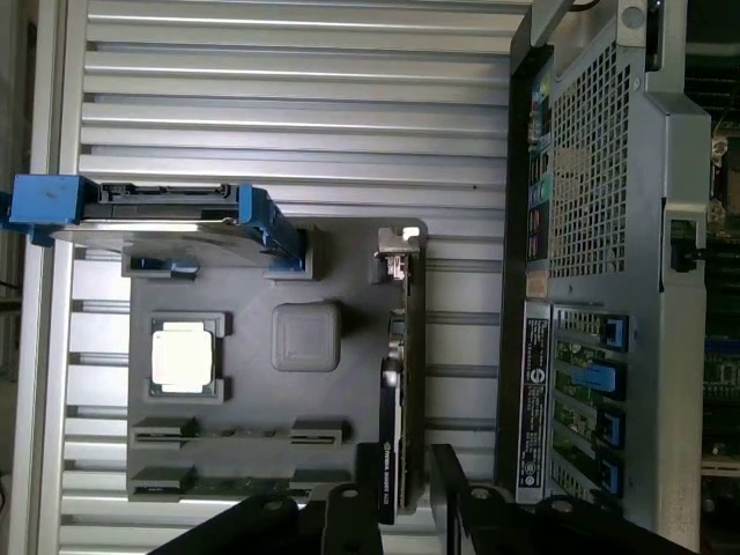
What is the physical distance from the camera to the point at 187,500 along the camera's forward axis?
1.100 ft

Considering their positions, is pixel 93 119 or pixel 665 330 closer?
pixel 665 330

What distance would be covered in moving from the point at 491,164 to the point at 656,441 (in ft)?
0.764

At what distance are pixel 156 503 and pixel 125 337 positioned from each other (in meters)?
0.127

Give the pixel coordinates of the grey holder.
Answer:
[347,383]

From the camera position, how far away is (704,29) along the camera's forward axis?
0.302 metres

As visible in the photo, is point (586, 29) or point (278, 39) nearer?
point (586, 29)

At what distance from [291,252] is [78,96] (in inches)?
9.18

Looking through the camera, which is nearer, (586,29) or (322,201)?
(586,29)

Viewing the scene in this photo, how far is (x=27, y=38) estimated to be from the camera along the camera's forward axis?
35.4 centimetres

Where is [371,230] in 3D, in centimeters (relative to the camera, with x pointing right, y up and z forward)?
(0.2, 3.9, 34.0)

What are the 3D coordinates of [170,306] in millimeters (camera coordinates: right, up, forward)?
(-147, -18, 337)

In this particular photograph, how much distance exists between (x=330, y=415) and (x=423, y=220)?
0.529 ft

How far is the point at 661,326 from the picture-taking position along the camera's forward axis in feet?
0.549

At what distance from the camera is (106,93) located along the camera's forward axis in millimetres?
349

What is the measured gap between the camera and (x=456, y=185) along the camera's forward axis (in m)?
0.346

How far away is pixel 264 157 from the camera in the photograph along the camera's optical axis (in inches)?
13.73

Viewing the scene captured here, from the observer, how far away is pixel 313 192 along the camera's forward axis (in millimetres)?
346
